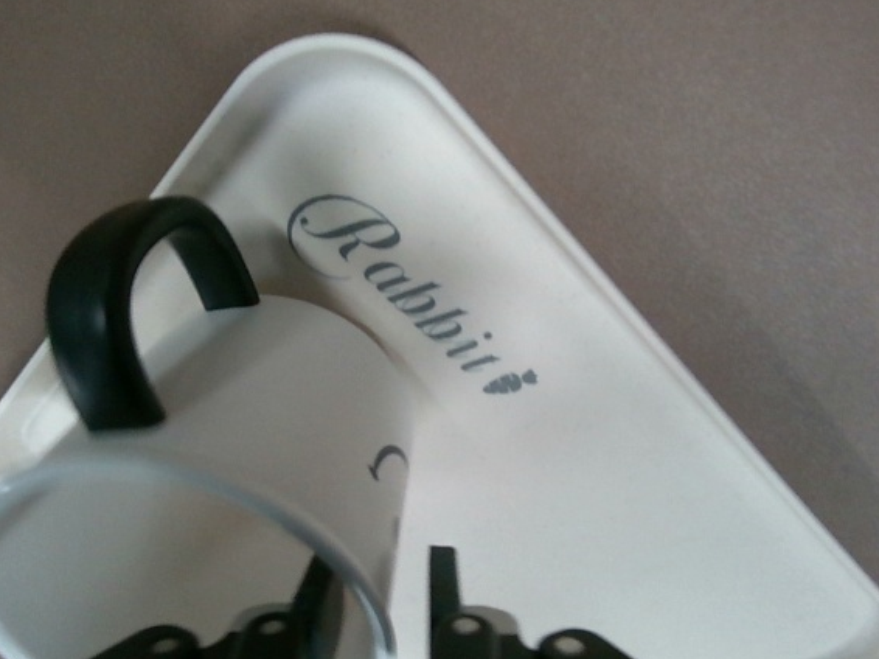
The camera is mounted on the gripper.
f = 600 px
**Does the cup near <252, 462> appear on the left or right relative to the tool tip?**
Left.

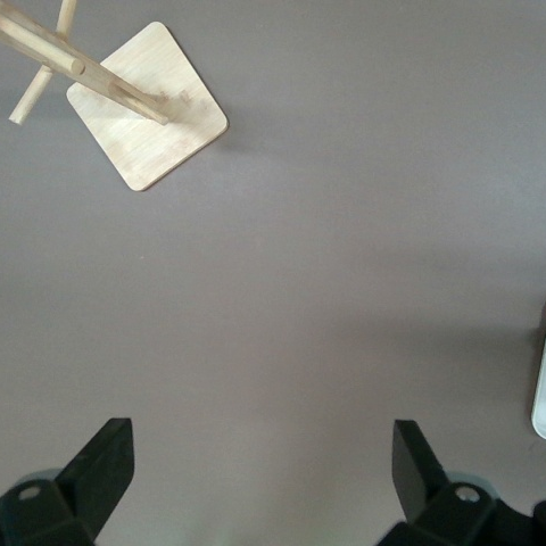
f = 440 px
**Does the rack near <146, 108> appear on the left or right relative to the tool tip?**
Left.

